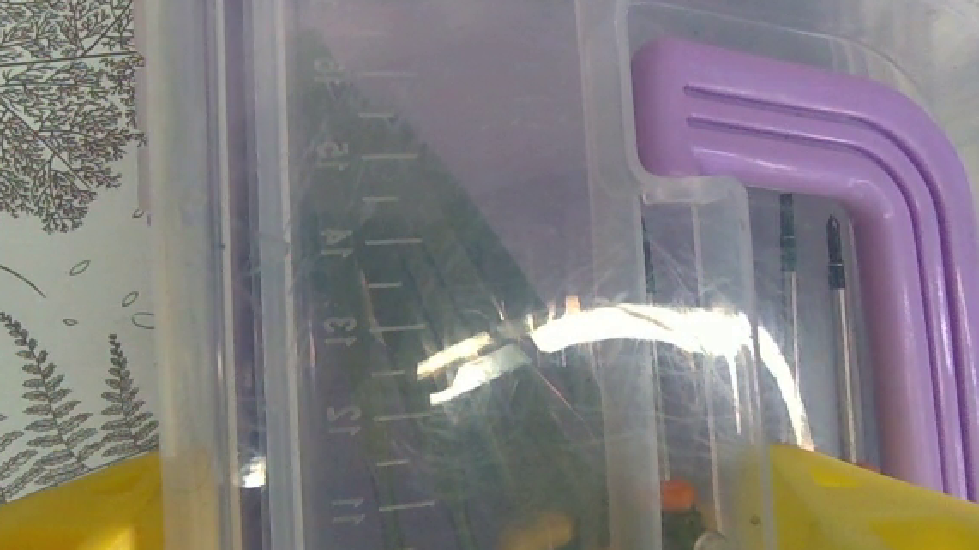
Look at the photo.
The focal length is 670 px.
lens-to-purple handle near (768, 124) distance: 10.9 centimeters.
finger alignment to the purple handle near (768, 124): 4.8 centimeters right, then 4.1 centimeters up.
